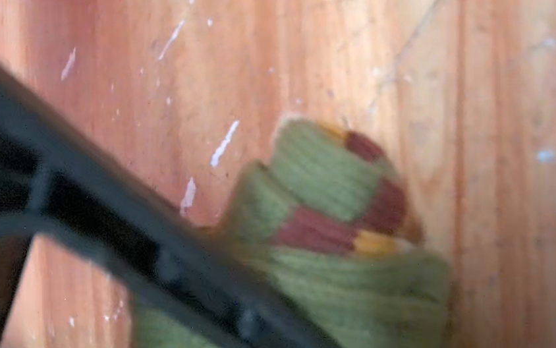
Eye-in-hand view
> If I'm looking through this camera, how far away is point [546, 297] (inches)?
Roughly 2.9 in
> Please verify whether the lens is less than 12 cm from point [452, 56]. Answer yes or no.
Yes
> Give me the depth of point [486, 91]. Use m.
Roughly 0.085 m
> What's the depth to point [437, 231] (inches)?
Roughly 3.5 in
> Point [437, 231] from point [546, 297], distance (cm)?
Roughly 2.3 cm
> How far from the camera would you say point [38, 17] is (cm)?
Roughly 29.9 cm
